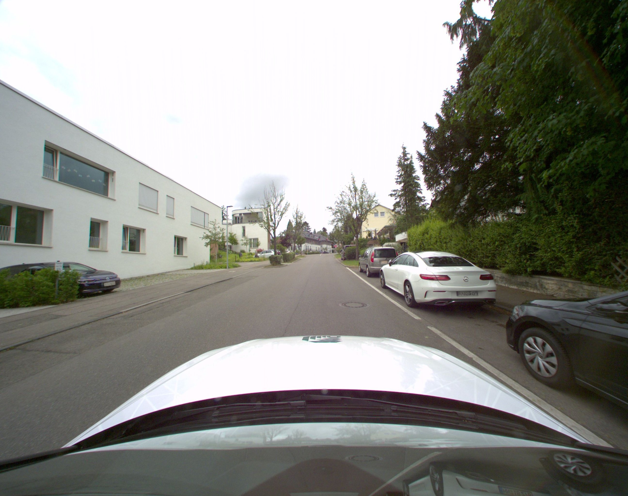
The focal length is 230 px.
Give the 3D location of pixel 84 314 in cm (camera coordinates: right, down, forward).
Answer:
(-641, 184, 645)

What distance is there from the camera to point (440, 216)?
11.0 m

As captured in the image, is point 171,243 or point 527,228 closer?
point 527,228

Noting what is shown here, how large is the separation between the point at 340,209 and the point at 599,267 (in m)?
19.6

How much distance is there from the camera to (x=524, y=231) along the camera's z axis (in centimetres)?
693

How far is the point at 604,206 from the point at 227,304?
942cm

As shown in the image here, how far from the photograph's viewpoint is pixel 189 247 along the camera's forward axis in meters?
23.9

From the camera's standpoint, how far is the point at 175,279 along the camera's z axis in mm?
13967

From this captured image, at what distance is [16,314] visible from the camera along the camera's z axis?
6.49m

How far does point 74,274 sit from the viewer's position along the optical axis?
825 cm

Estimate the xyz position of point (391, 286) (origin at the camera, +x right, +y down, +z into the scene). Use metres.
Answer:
(2.42, 1.30, 7.77)

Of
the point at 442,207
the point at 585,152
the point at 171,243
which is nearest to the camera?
the point at 585,152

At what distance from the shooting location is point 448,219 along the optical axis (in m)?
10.9

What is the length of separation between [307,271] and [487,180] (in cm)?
1103

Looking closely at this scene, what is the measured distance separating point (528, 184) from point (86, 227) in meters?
20.5

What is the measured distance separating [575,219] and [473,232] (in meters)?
3.45

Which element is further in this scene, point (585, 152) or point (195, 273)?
point (195, 273)

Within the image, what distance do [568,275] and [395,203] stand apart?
17202 mm

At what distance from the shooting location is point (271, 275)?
47.7 ft

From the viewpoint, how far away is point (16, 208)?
10.8m

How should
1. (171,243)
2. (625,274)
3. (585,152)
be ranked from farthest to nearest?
(171,243) > (625,274) > (585,152)

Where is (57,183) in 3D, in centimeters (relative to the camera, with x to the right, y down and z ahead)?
(-1349, -320, 1214)
